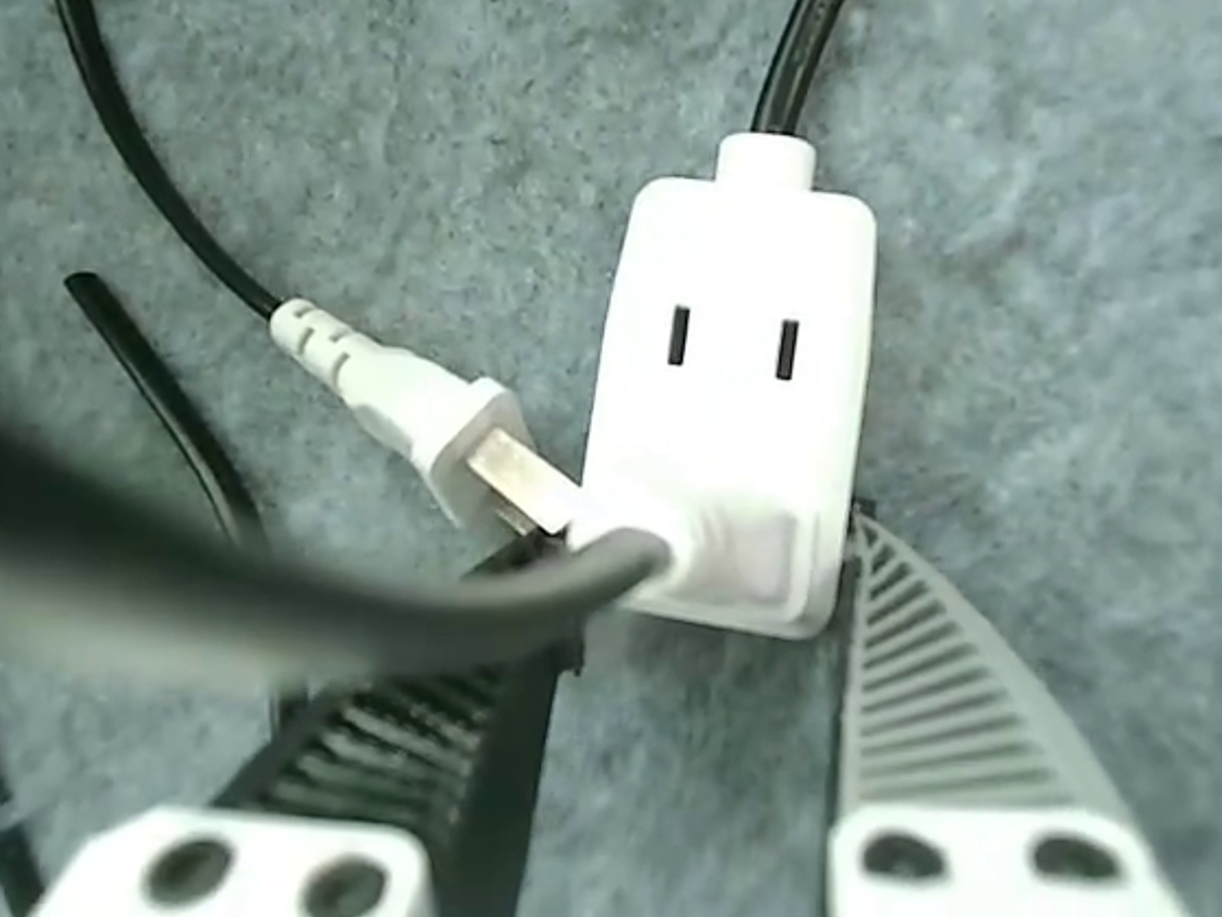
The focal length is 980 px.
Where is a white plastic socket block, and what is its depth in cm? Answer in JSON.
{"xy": [743, 304], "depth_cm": 10.7}
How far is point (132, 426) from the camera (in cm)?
15.5
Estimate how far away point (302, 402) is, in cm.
14.7
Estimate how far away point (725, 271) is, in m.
0.108
